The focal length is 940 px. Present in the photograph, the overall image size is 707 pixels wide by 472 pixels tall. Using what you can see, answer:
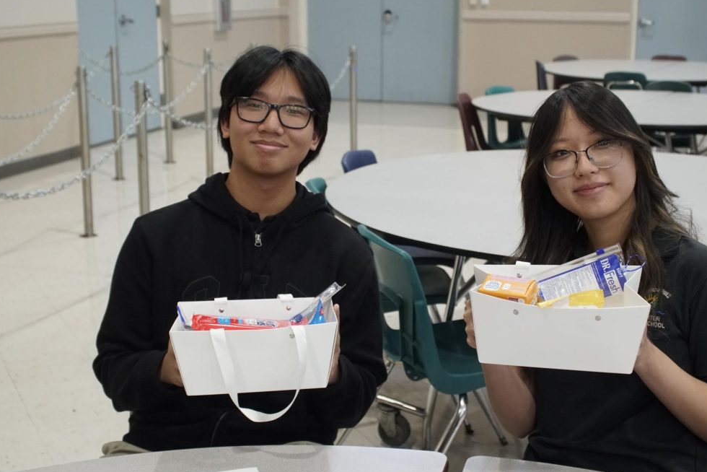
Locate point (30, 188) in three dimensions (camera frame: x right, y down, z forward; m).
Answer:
(-2.21, -0.32, 6.53)

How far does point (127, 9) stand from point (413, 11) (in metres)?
3.76

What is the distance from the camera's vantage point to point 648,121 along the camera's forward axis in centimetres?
441

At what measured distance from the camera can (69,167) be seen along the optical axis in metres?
7.32

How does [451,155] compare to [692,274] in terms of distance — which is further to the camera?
[451,155]

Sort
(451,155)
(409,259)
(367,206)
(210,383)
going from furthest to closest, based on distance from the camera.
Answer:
(451,155) > (367,206) > (409,259) > (210,383)

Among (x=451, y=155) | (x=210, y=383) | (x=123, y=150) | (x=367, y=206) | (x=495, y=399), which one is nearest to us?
(x=210, y=383)

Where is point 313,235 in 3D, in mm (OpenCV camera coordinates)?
(-75, -1, 1772)

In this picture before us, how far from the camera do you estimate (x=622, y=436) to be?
4.95 feet

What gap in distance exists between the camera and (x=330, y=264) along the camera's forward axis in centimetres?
174

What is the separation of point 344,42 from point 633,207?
10001 millimetres

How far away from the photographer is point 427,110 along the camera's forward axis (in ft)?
35.1

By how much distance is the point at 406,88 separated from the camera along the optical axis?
1117cm

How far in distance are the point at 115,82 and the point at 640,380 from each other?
582 cm

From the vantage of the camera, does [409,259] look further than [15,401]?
No

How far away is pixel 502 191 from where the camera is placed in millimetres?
3055

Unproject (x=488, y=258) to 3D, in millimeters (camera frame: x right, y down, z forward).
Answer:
(333, 56, 2319)

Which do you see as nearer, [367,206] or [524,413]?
[524,413]

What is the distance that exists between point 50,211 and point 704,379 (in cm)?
517

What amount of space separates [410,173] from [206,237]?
5.74 ft

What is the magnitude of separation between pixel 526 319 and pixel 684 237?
469 mm

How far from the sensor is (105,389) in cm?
171

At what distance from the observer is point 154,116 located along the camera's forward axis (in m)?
9.09
